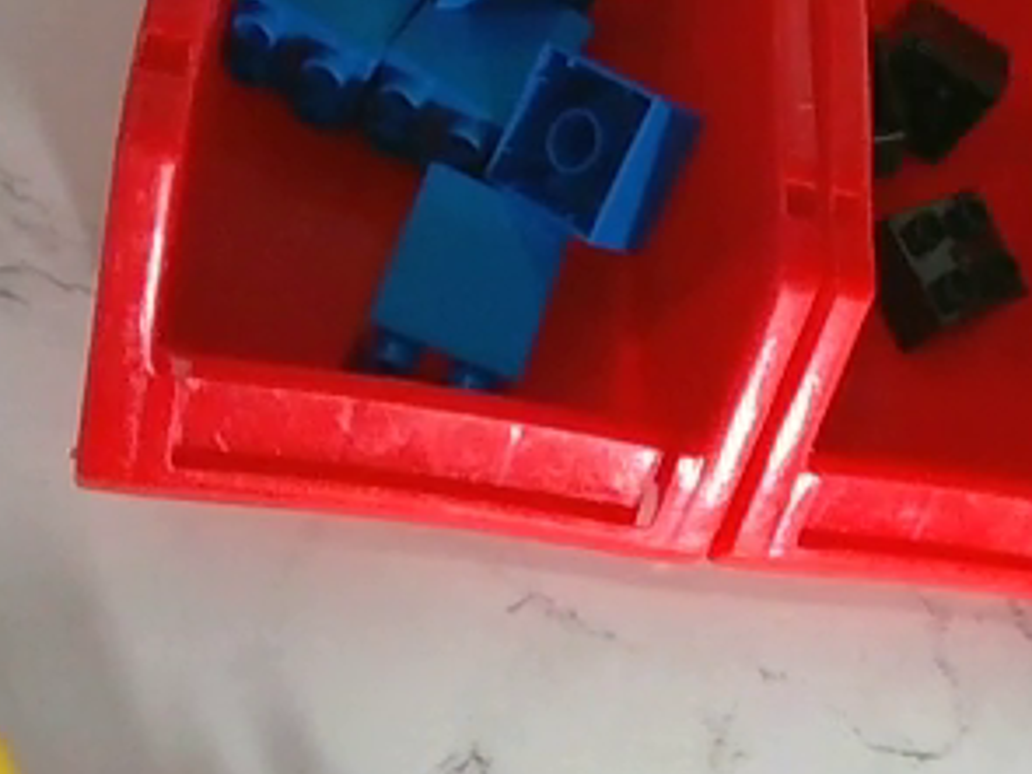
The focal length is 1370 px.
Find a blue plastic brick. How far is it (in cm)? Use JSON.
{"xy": [592, 152], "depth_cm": 27.3}
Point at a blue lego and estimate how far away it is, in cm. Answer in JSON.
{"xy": [453, 75], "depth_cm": 28.3}
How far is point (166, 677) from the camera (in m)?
0.256
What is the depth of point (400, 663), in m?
0.275
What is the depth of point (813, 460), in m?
0.276
